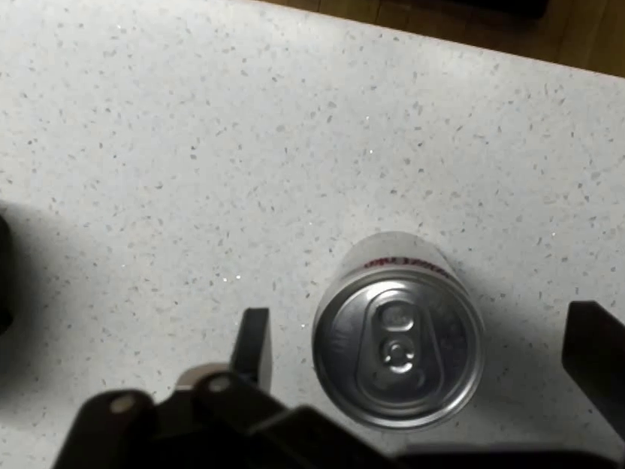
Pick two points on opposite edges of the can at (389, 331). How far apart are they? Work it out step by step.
Real size ~ 5.3 cm
Edge pixels: (312, 331), (483, 331)
Apparent size = 483 - 312 = 171 px
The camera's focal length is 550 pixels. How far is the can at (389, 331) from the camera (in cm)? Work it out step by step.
Distance from the camera = focal length * real size / apparent size = 550 * 5.3 / 171 = 17.0 cm
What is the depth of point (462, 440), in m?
0.28
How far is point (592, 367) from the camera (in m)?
0.15
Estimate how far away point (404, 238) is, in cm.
24.0
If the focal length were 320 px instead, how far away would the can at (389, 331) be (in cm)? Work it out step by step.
Distance from the camera = focal length * real size / apparent size = 320 * 5.3 / 171 = 9.9 cm
